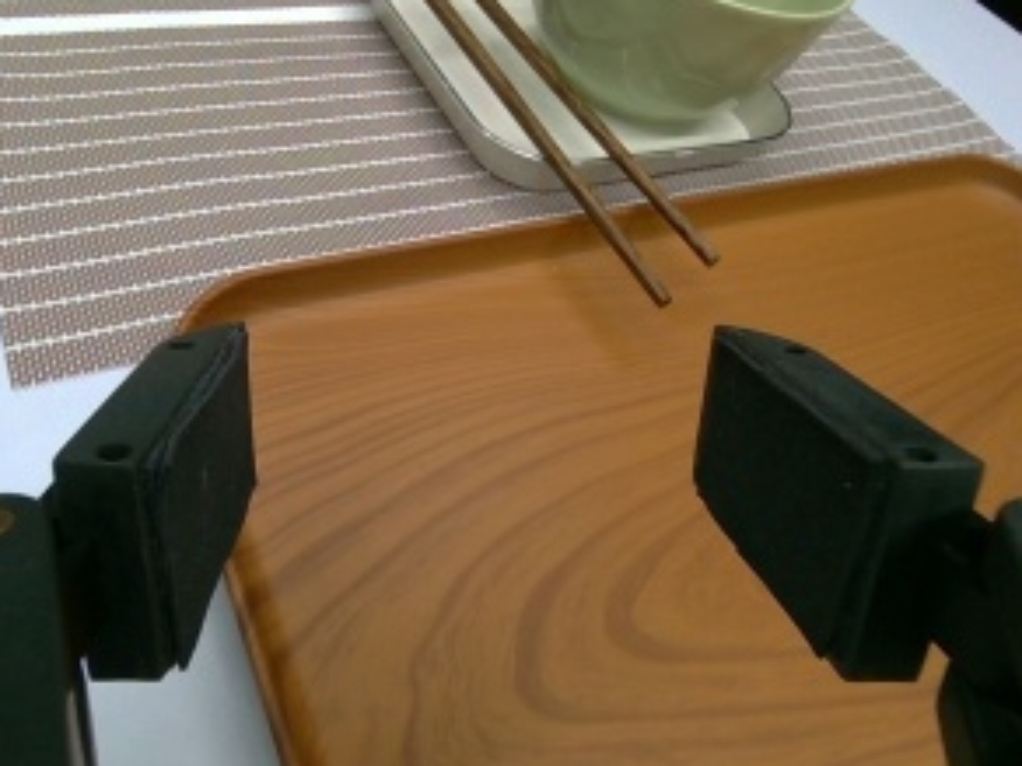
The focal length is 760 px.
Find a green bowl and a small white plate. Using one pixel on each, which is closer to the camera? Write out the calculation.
Green bowl: pixel (670, 33), depth: about 25.6 cm
Small white plate: pixel (428, 50), depth: about 30.8 cm
Depths: 25.6 < 30.8
Closer to the camera: green bowl
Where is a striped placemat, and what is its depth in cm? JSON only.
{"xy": [208, 131], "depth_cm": 25.2}
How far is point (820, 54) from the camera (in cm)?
38.3
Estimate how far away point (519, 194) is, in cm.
27.0
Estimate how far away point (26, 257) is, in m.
0.205
